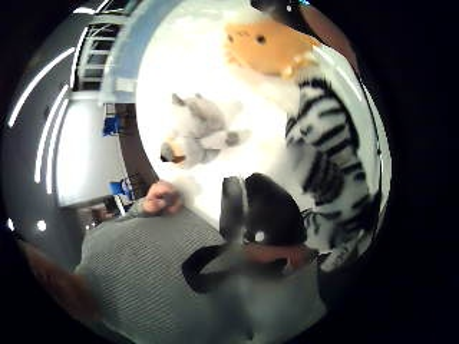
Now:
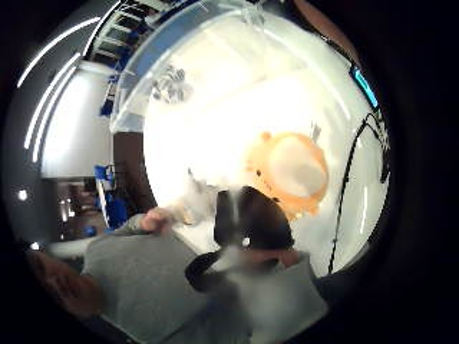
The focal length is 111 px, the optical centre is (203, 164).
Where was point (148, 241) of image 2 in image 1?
[149, 219]
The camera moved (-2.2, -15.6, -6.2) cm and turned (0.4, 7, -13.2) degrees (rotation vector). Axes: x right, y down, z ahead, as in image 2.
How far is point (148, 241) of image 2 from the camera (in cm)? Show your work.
Match in image 1: (149, 219)
Lens distortion: too large to triangulate
Estimated depth: about 31.2 cm
